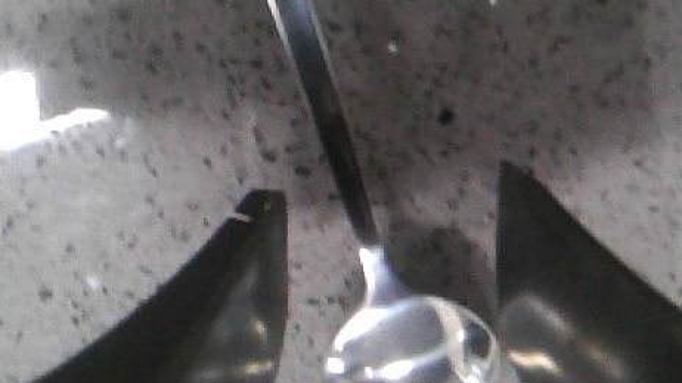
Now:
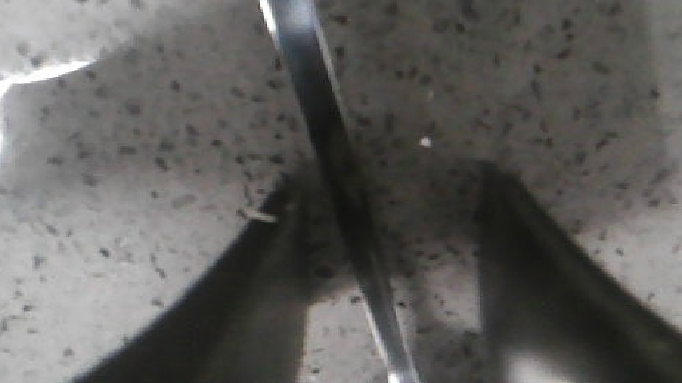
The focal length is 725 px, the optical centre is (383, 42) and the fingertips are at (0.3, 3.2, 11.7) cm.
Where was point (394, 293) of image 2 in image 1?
[368, 191]
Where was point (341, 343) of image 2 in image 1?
[320, 239]
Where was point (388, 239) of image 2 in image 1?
[361, 140]
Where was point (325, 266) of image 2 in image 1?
[303, 166]
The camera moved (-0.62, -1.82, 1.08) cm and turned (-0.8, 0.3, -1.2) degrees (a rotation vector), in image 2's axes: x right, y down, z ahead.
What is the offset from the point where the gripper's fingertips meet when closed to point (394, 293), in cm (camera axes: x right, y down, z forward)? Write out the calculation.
In image 1: (368, 191)
Lens distortion: small
With the camera's turn undone = (368, 191) rotated by (0.8, -0.3, 1.2) degrees = (361, 180)
Parallax in y = 180 - 293 = -113 px
Pixels from centre = 180 - 42 = 138 px
Depth = (focal length * move down - pixels from centre * move ahead) / parallax = (725 * (-1.82) - 138 * 1.08) / (-113) = (-1319.5 - 149.04) / (-113) = -1468.54 / (-113) = 13.0 cm
Right of the camera = (x - centre x) * depth / focal length = (394 - 383) * 13.0 / 725 = 0.2 cm
Down from the camera = (y - centre y) * depth / focal length = (293 - 42) * 13.0 / 725 = 4.5 cm
Offset = (right, down, depth) - fingertips = (0.2, 4.5, 13.0) - (0.3, 3.2, 11.7) = (-0.1, 1.3, 1.3) cm
If I closed now, would that point be between the fingertips? maybe
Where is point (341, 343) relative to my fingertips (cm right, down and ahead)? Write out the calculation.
In image 1: (320, 239)
Lens distortion: small
With the camera's turn undone = (320, 239) rotated by (0.8, -0.3, 1.2) degrees = (312, 227)
Parallax in y = 227 - 343 = -116 px
Pixels from centre = 227 - 42 = 185 px
Depth = (focal length * move down - pixels from centre * move ahead) / parallax = (725 * (-1.82) - 185 * 1.08) / (-116) = (-1319.5 - 199.8) / (-116) = -1519.3 / (-116) = 13.1 cm
Right of the camera = (x - centre x) * depth / focal length = (341 - 383) * 13.1 / 725 = -0.8 cm
Down from the camera = (y - centre y) * depth / focal length = (343 - 42) * 13.1 / 725 = 5.4 cm
Offset = (right, down, depth) - fingertips = (-0.8, 5.4, 13.1) - (0.3, 3.2, 11.7) = (-1.1, 2.2, 1.4) cm
If I closed now, would that point be between the fingertips? no
